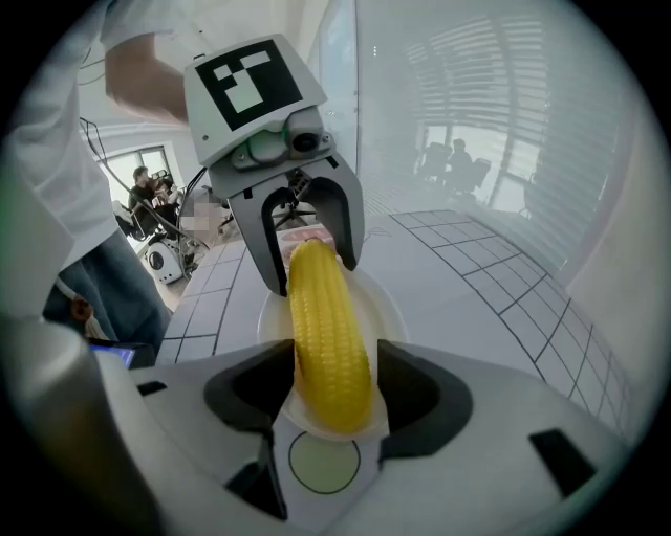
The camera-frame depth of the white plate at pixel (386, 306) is 0.15 metres.
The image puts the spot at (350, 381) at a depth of 0.07 metres.
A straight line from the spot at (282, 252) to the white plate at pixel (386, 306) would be 0.18 metres long.
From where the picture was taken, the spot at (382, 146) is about 0.62 metres away.
